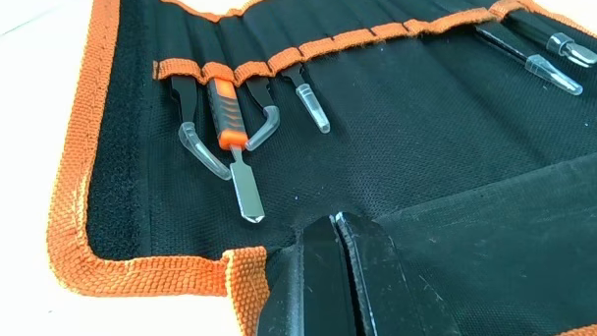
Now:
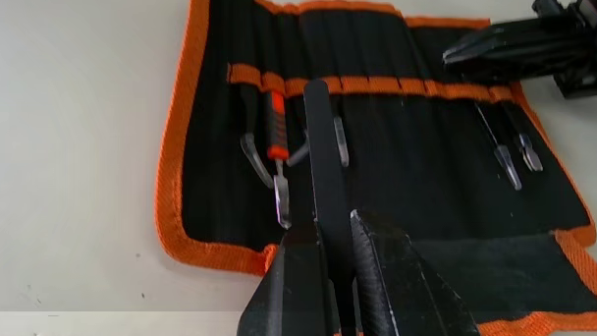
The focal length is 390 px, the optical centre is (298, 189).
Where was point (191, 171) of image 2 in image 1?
[104, 176]
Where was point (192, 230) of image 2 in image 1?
[104, 247]
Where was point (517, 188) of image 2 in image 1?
[577, 92]
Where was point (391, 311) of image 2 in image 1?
on the gripper
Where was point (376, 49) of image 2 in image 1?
[336, 12]
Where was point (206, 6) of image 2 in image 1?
[118, 12]
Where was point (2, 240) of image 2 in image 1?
out of view
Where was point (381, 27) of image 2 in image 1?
out of view
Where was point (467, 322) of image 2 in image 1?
on the gripper
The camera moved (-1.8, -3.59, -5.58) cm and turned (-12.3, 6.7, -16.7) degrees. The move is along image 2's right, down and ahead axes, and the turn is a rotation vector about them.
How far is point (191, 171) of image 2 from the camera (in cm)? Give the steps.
Match in image 1: (104, 176)
Lens distortion: small
With the camera's turn undone = (104, 176) rotated by (12.3, -6.7, 16.7) degrees = (59, 17)
Parallax in y = 17 - 171 = -154 px
Pixels from centre = 17 - 189 = -172 px
Depth = (focal length * move down - pixels from centre * move ahead) / parallax = (390 * (-3.59) - (-172) * (-5.58)) / (-154) = (-1400.1 - 959.76) / (-154) = -2359.86 / (-154) = 15.3 cm
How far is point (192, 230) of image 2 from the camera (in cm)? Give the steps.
Match in image 1: (104, 247)
Lens distortion: small
With the camera's turn undone = (104, 247) rotated by (12.3, -6.7, 16.7) degrees = (45, 95)
Parallax in x = 45 - 192 = -147 px
Pixels from centre = 45 - 298 = -253 px
Depth = (focal length * move right - pixels from centre * move ahead) / parallax = (390 * (-1.8) - (-253) * (-5.58)) / (-147) = (-702 - 1411.74) / (-147) = -2113.74 / (-147) = 14.4 cm
